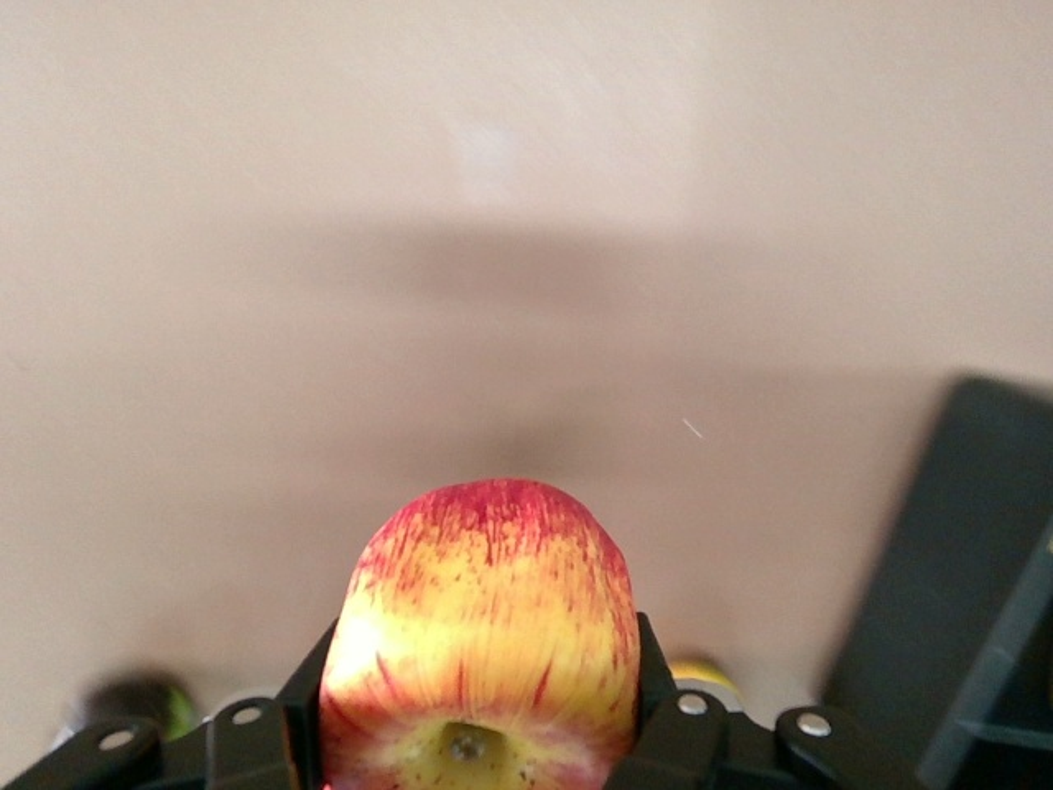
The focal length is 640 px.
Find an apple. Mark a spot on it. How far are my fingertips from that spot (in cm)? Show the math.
Where the fingertips would meet: pixel (491, 643), depth ≈ 16.4 cm
Apple: pixel (484, 659), depth ≈ 10.4 cm
Ahead = object depth - fingertip depth = 10.4 - 16.4 = -6.0 cm
Right of the fingertips ≈ 0.3 cm
Down from the fingertips ≈ -2.0 cm
Total distance = sqrt(ahead^2 + right^2 + down^2) = sqrt((-6.0)^2 + 0.3^2 + (-2.0)^2) = 6.3 cm
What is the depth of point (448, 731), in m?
0.114
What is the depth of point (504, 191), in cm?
28.2
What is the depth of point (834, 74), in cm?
26.6
